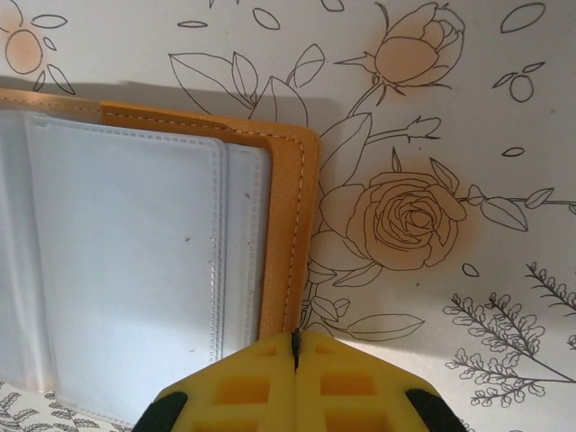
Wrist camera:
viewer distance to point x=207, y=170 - 83 millimeters
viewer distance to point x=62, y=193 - 95 millimeters
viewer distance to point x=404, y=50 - 78 millimeters
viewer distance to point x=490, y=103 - 77 millimeters
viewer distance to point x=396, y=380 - 67 millimeters
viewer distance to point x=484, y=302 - 89 millimeters
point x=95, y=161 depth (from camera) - 89 millimeters
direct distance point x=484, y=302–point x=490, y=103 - 49 millimeters
